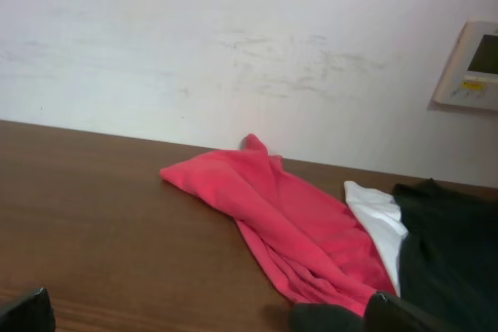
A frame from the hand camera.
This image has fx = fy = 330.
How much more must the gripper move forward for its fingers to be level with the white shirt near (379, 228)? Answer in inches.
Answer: 11.2 in
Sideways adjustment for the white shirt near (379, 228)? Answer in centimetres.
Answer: right: 21.2 cm
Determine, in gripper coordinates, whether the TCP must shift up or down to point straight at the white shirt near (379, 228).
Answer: down
